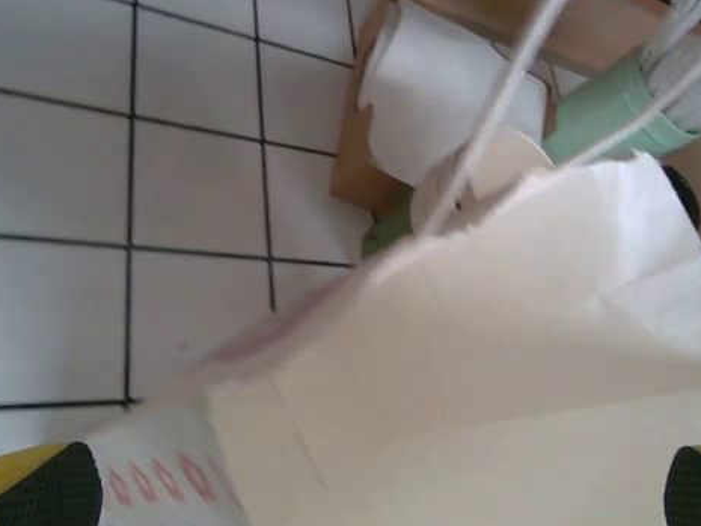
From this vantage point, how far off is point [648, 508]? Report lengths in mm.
258 millimetres

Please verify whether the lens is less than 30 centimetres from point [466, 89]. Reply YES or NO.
NO

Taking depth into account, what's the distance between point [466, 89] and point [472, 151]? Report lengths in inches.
8.8 inches

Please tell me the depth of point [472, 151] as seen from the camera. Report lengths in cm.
36.3 centimetres

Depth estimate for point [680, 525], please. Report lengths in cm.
8.9 centimetres

